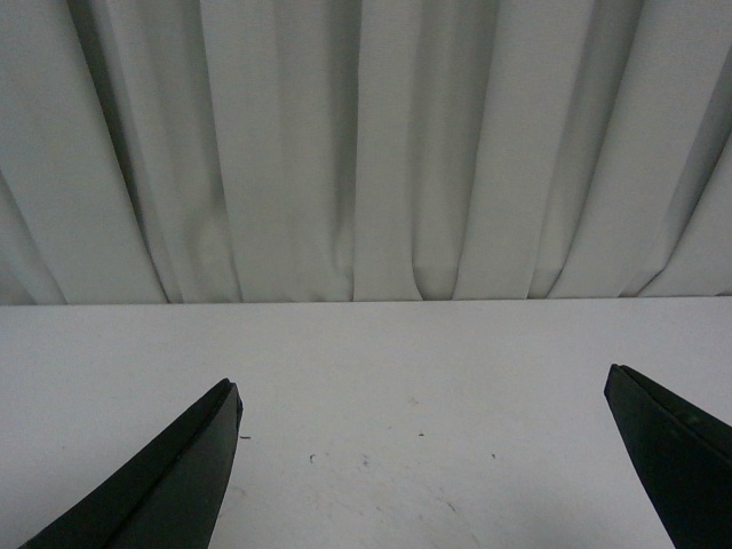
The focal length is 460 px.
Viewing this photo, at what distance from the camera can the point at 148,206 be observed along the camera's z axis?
0.512 m

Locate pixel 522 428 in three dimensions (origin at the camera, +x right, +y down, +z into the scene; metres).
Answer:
(0.142, 0.135, 0.414)

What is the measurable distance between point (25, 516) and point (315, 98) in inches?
16.59

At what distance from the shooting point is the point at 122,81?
0.427m

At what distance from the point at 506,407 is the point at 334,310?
0.782 ft

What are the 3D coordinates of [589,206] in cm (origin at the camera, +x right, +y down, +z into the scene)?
(24.6, -8.1, 50.0)

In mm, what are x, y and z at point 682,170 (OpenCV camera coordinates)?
(323, -112, 462)

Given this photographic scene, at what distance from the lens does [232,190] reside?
0.480m

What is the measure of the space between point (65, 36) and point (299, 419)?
40.4cm

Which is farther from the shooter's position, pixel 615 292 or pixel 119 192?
pixel 615 292

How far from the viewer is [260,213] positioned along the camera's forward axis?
1.639 ft

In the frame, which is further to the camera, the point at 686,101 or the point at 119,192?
the point at 119,192

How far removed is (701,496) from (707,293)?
658 millimetres

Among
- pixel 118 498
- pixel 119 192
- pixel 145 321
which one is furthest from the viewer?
pixel 145 321

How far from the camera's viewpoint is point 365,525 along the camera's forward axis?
334mm

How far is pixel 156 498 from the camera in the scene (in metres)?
0.068

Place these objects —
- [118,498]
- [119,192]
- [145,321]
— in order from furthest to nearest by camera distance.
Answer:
[145,321], [119,192], [118,498]

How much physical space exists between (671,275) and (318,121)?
1.556 ft

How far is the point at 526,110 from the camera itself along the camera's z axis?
0.428 meters

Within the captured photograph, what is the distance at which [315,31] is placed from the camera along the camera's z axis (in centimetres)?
40.2

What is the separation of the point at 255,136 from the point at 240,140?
0.015 m

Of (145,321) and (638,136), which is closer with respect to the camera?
(638,136)

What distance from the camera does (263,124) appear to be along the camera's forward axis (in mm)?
438
